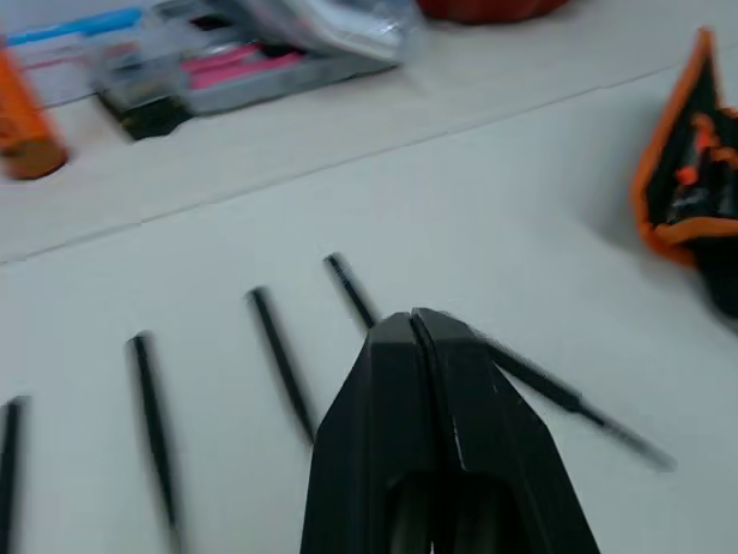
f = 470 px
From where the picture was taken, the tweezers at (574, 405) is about 18.3 centimetres away.
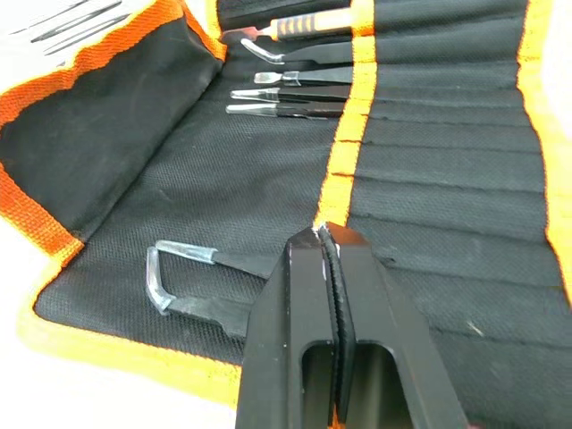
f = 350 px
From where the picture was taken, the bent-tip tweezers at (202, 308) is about 9.7 centimetres away.
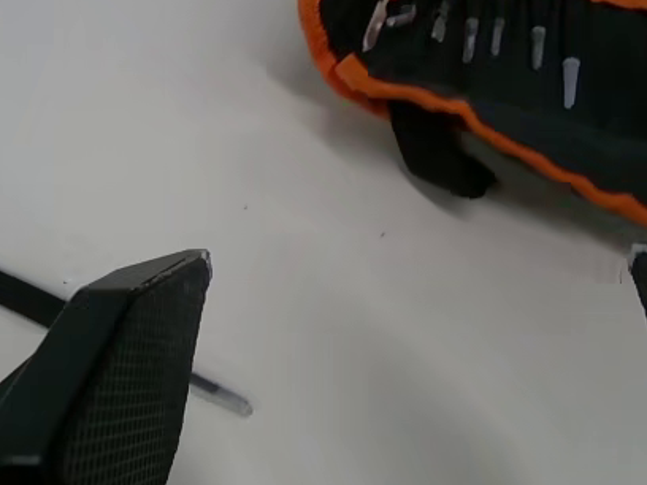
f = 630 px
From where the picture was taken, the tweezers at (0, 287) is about 19.2 centimetres away.
